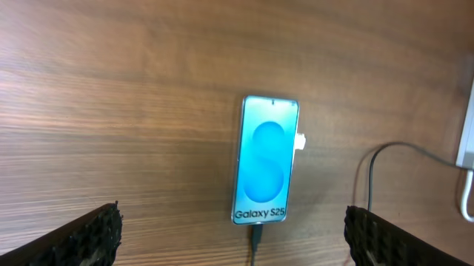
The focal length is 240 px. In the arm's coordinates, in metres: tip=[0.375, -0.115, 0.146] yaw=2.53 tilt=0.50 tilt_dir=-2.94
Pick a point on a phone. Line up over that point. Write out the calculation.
Phone: at (269, 121)
Going straight down, the gripper lands at: (180, 152)
Offset right in the image ≈ 0.096 m
Offset up in the image ≈ 0.030 m
Image right, in the arm's axes = (cos(yaw), sin(yaw)) = (cos(2.53), sin(2.53)) = (-0.819, 0.574)
Image up, in the arm's axes = (-sin(yaw), cos(yaw)) = (-0.574, -0.819)
Move = offset right × image right + offset up × image up = 0.096 × (-0.819, 0.574) + 0.030 × (-0.574, -0.819) = (-0.096, 0.031) m
Target = tip + move = (0.375, -0.115) + (-0.096, 0.031) = (0.279, -0.084) m
Distance to move = √((-0.096)² + 0.031²) = 0.101 m
Already lined up (within 0.02 m)? 0.101 ≥ 0.02, so no
